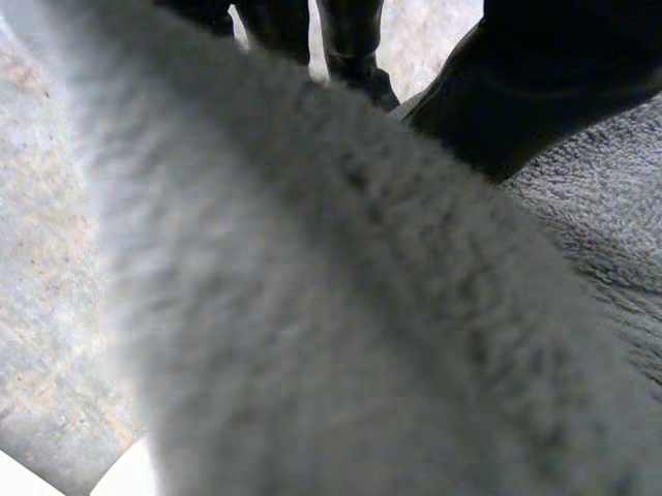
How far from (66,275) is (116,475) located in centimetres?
24.1

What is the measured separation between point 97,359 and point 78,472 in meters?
0.140

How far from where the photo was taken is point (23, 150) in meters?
0.470

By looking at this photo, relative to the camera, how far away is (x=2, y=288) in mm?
466

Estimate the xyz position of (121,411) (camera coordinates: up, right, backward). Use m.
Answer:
(-0.202, -0.265, -0.506)

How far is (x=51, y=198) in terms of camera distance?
0.479 meters

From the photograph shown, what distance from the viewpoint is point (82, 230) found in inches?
19.27

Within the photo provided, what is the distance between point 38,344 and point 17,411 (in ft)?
0.264

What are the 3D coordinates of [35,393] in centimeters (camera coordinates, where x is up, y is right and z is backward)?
(-16.9, -35.2, -47.7)

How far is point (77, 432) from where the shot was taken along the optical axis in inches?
19.34

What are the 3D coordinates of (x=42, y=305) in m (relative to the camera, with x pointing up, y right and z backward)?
(-0.064, -0.344, -0.478)

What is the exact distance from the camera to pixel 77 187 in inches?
19.16

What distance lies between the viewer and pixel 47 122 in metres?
0.476

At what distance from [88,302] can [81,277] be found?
0.032 m

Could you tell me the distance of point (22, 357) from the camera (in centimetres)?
47.3

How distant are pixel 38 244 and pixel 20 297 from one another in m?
0.065

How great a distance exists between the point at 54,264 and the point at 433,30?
63.2 cm

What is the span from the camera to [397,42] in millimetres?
617
